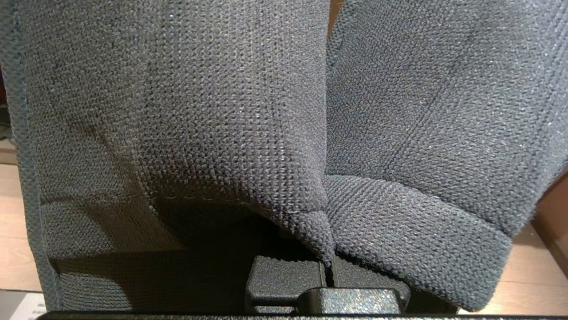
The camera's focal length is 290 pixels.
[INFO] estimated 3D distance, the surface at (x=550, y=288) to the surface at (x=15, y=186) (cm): 160.0
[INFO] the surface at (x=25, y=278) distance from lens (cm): 69.2
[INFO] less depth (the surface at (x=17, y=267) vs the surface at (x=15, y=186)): surface at (x=17, y=267)
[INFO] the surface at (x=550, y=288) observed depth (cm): 78.7
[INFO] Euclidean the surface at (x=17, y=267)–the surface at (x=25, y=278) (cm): 4.5
